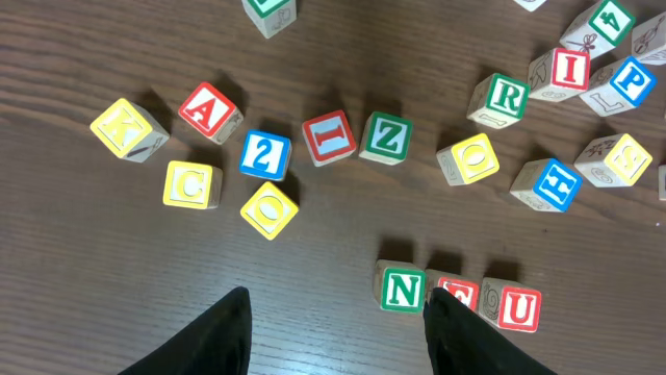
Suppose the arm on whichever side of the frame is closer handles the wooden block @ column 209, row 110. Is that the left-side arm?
yes
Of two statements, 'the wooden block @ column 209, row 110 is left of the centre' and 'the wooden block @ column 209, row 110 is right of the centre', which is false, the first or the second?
the second
